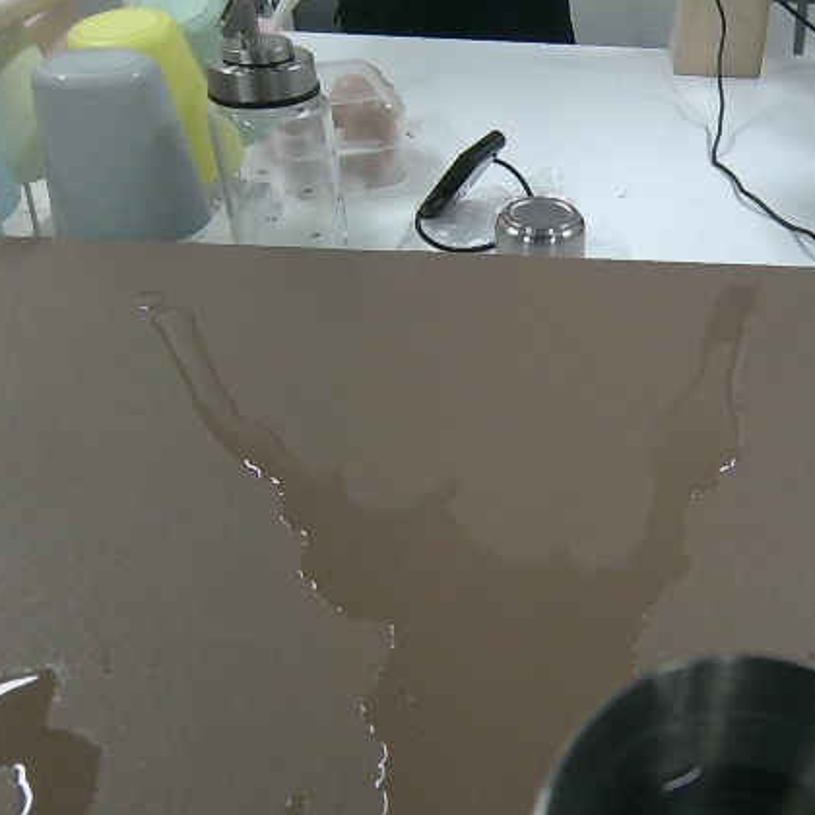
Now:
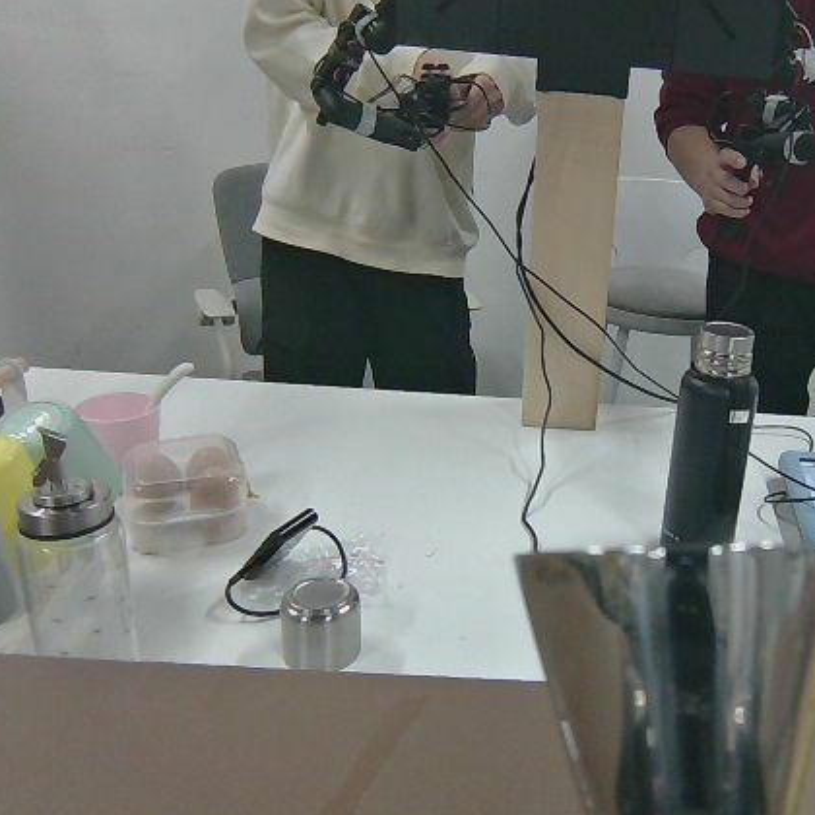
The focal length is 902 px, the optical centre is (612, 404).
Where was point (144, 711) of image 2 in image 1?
[422, 297]
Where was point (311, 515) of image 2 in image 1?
[500, 139]
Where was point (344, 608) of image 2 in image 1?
[567, 231]
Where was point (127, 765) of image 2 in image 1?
[427, 349]
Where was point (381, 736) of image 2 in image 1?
[719, 320]
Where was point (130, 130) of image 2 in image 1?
out of view
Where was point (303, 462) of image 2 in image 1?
[443, 110]
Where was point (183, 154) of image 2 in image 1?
out of view
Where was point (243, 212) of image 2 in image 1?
out of view
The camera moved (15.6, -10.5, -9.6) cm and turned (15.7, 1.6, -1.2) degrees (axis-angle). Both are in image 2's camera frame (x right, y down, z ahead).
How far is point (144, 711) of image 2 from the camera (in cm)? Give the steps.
In image 1: (422, 297)
Lens distortion: small
With the camera's turn undone = (422, 297) rotated by (-15.7, -1.6, 1.2) degrees = (394, 542)
Shift in x = 394 - 144 = 250 px
Pixels from centre = 394 - 612 = -218 px
Depth = (focal length * move right - pixels from centre * move ahead) / shift = (902 * 15.6 - (-218) * (-9.6)) / 250 = (14071.2 - 2092.8) / 250 = 11978.4 / 250 = 47.9 cm
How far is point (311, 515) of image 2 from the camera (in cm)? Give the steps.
In image 1: (500, 139)
Lens distortion: small
With the camera's turn undone = (500, 139) rotated by (-15.7, -1.6, 1.2) degrees = (482, 390)
Shift in x = 482 - 311 = 171 px
Pixels from centre = 482 - 612 = -130 px
Depth = (focal length * move right - pixels from centre * move ahead) / shift = (902 * 15.6 - (-130) * (-9.6)) / 171 = (14071.2 - 1248) / 171 = 12823.2 / 171 = 75.0 cm
